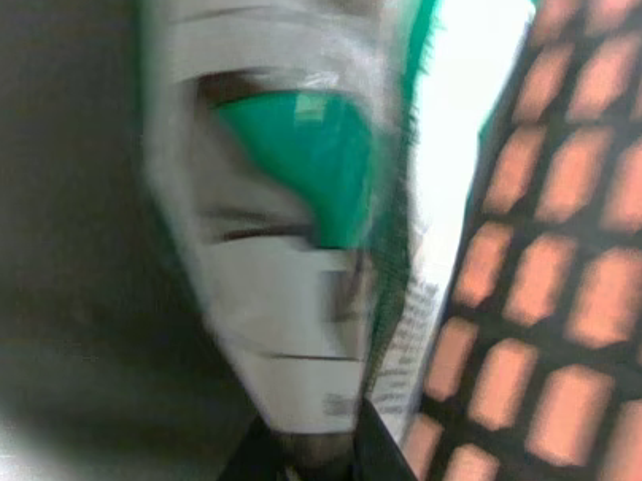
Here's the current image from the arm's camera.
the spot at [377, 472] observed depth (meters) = 0.066
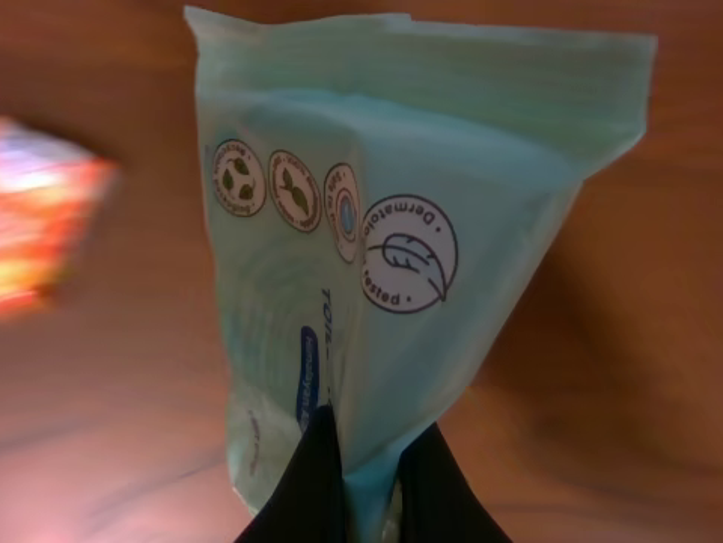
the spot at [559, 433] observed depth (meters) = 0.302
